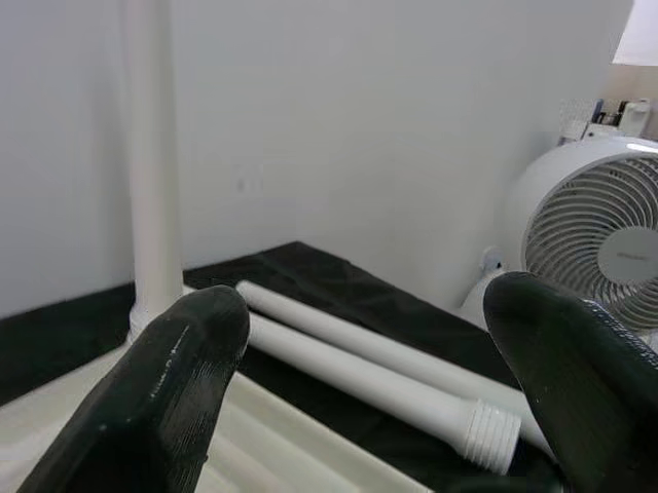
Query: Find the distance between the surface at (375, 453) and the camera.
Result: 33.6 centimetres
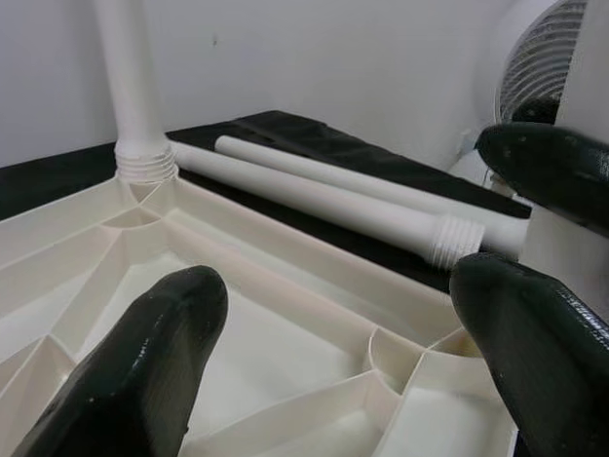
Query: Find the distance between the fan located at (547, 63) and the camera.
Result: 46.4 centimetres
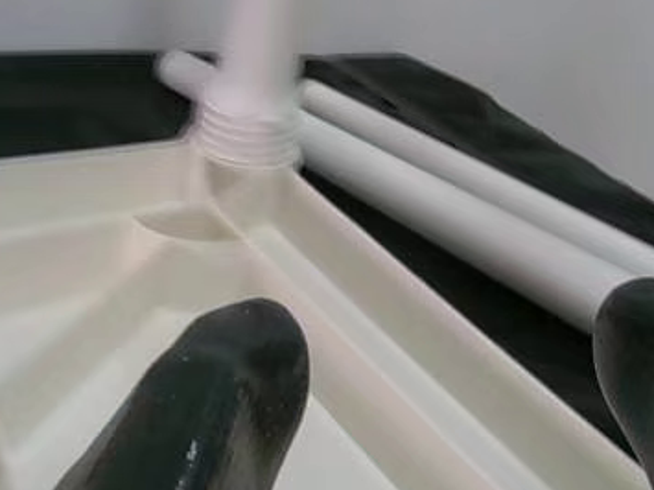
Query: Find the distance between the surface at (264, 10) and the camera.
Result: 32.8 centimetres
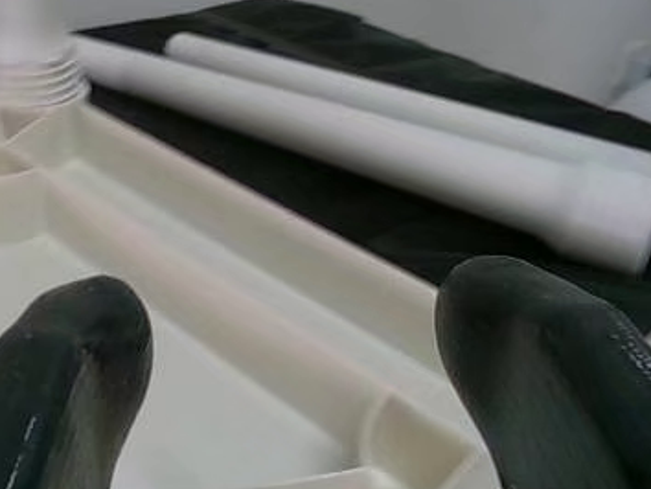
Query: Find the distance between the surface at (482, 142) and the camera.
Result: 40.8 centimetres
